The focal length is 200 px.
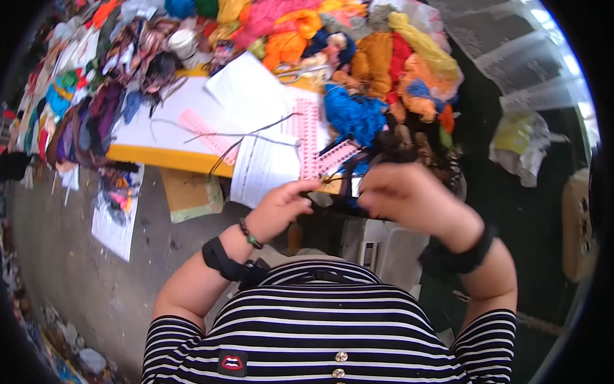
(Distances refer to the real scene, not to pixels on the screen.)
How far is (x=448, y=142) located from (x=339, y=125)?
22.97 inches

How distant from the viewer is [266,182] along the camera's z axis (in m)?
0.66

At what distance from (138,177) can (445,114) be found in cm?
199.7

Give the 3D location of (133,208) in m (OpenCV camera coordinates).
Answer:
(-1.347, 0.127, 1.134)

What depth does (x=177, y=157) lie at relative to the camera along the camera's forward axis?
60.9cm

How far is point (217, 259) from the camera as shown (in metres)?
0.28

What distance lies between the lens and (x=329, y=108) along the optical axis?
0.67m

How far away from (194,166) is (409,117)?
2.673 ft

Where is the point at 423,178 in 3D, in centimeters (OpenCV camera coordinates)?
(13.0, -1.5, 19.9)

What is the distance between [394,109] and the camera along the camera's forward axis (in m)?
0.70

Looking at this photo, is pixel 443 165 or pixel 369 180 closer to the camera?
pixel 369 180

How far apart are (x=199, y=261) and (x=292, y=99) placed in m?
0.61

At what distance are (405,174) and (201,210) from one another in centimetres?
82.4

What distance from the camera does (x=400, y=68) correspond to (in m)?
0.64

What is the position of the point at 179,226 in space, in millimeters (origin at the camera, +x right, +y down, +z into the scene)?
(-858, 231, 1152)

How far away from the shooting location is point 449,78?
1.983ft

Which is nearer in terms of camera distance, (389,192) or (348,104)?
(389,192)

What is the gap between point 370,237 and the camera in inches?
30.18

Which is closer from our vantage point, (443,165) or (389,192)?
(389,192)

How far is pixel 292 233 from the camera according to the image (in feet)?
4.14

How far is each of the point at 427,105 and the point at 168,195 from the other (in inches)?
46.00
